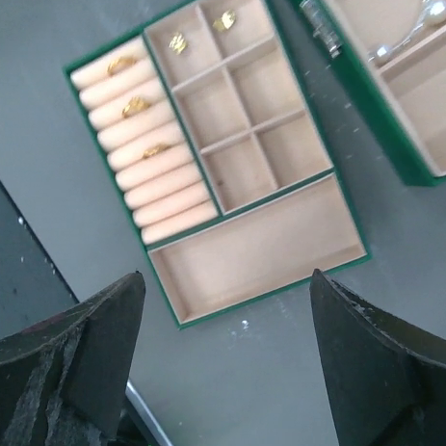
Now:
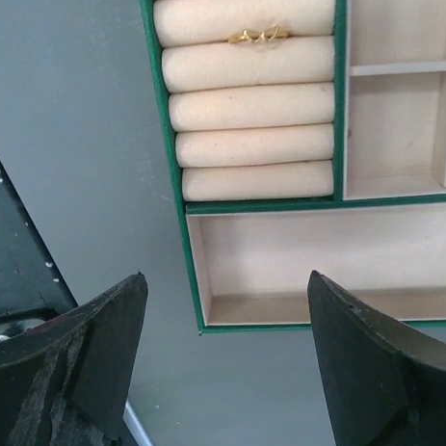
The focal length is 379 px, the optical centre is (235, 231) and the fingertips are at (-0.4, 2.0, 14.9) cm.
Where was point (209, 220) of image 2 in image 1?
[165, 254]
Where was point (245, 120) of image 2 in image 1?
[162, 193]
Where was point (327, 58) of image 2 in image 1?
[187, 151]
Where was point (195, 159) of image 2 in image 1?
[144, 221]
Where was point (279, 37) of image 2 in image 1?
[163, 149]
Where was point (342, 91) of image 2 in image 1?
[200, 163]
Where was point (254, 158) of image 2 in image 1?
[173, 210]
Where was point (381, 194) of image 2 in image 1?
[243, 205]
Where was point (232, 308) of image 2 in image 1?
[197, 310]
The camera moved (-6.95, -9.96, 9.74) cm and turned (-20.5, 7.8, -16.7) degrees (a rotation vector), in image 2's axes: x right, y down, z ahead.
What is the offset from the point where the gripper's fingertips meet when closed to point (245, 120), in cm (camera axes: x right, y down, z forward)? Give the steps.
In image 1: (162, 193)
Lens distortion: small
Without the rotation = (162, 193) rotated by (20.5, -7.8, 16.7) degrees = (133, 10)
Disparity in x = 133 - 245 = -112 px
Pixels from centre = 133 - 235 = -102 px
Depth = (focal length × move right - pixels from centre × move ahead) / disparity = (379 × (-6.95) - (-102) × 9.74) / (-112) = (-2634.05 - (-993.48)) / (-112) = -1640.57 / (-112) = 14.6 cm
Right of the camera = (x - centre x) × depth / focal length = (245 - 235) × 14.6 / 379 = 0.4 cm
Down from the camera = (y - centre y) × depth / focal length = (120 - 231) × 14.6 / 379 = -4.3 cm
From the fingertips = (right, down, depth) - fingertips = (0.4, -4.3, 14.6) - (-0.4, 2.0, 14.9) = (0.8, -6.3, -0.3) cm
Would closing now pinch that exact spot? no
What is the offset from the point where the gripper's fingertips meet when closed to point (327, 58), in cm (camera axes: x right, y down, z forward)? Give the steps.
In image 1: (187, 151)
Lens distortion: small
Without the rotation = (187, 151) rotated by (20.5, -7.8, 16.7) degrees = (173, -34)
Disparity in x = 173 - 327 = -154 px
Pixels from centre = 173 - 235 = -62 px
Depth = (focal length × move right - pixels from centre × move ahead) / disparity = (379 × (-6.95) - (-62) × 9.74) / (-154) = (-2634.05 - (-603.88)) / (-154) = -2030.17 / (-154) = 13.2 cm
Right of the camera = (x - centre x) × depth / focal length = (327 - 235) × 13.2 / 379 = 3.2 cm
Down from the camera = (y - centre y) × depth / focal length = (58 - 231) × 13.2 / 379 = -6.0 cm
From the fingertips = (right, down, depth) - fingertips = (3.2, -6.0, 13.2) - (-0.4, 2.0, 14.9) = (3.6, -8.0, -1.7) cm
Would closing now pinch that exact spot? no
